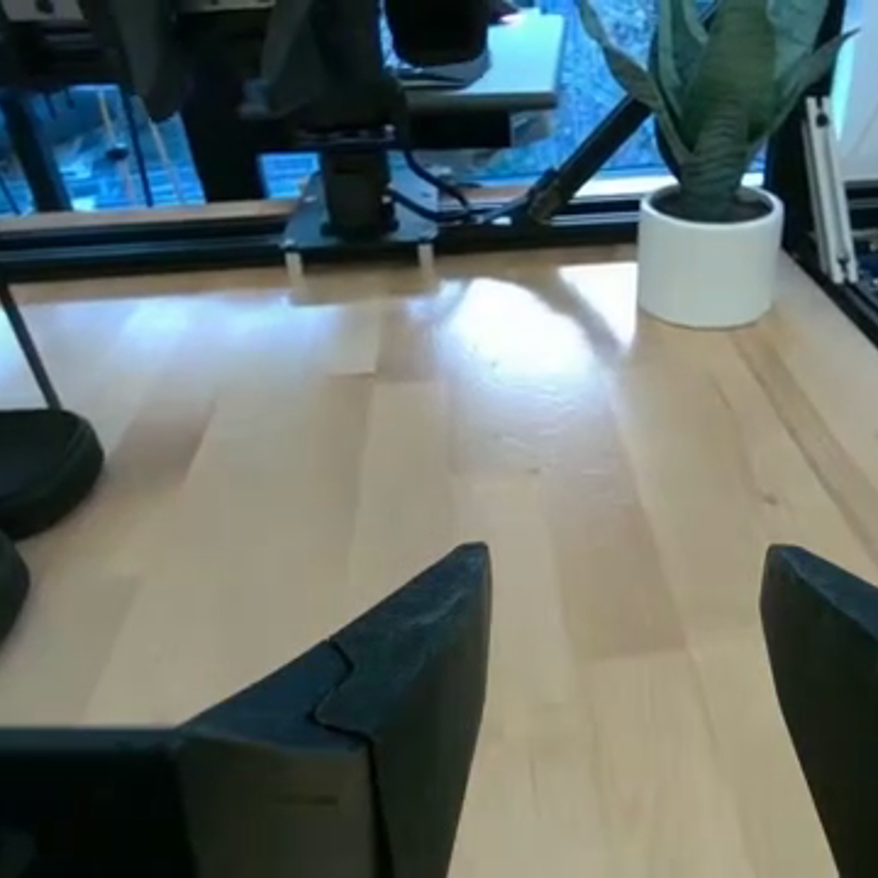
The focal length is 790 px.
The white pot at (706, 259) lies to the gripper's right.
The along-axis distance from the fingertips to the white pot at (706, 259) works out to 43.4 centimeters.
